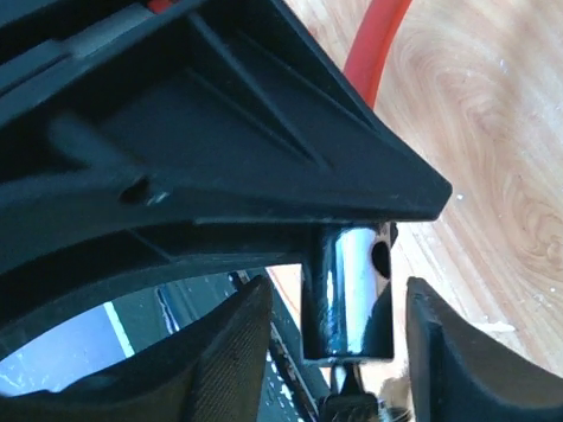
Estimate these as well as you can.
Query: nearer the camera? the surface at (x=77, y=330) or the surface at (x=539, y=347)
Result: surface at (x=539, y=347)
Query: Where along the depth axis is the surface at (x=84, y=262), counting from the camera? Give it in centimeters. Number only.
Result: 13.5
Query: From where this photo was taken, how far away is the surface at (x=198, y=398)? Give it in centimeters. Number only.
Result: 7.9
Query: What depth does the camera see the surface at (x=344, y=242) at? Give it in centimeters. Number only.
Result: 13.2
